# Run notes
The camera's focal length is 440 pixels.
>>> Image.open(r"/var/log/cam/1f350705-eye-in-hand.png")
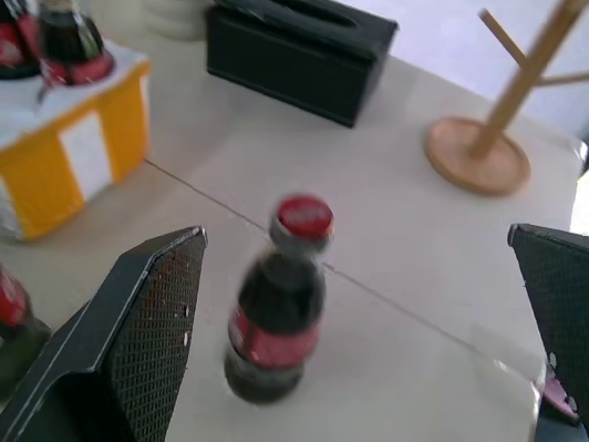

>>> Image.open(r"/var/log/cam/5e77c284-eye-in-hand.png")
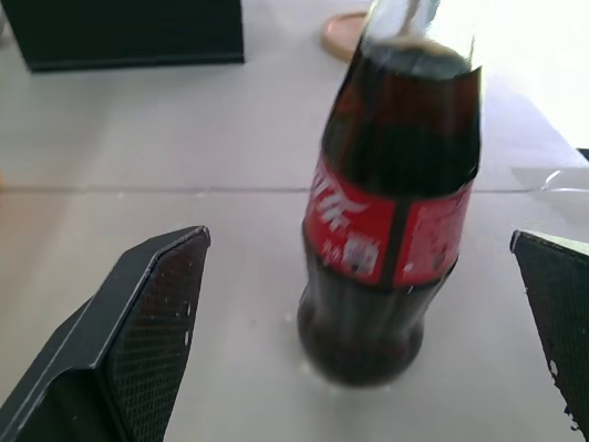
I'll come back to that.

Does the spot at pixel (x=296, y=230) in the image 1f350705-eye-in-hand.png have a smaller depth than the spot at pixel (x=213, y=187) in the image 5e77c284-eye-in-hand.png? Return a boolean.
True
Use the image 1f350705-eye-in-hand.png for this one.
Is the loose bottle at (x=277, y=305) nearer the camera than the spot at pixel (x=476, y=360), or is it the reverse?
The loose bottle at (x=277, y=305)
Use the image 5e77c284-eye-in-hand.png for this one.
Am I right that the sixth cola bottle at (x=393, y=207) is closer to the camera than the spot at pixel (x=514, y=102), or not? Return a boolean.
True
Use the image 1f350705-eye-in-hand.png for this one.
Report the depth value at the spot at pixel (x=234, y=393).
About 12.3 inches
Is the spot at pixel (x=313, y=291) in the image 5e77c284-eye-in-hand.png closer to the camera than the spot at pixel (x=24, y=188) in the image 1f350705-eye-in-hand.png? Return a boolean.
True
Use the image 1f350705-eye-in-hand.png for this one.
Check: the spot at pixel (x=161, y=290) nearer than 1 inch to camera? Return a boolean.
False
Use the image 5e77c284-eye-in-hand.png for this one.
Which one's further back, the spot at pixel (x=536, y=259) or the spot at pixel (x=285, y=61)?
The spot at pixel (x=285, y=61)
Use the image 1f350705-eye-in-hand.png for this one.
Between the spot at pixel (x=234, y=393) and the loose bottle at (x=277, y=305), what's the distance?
About 5.1 inches
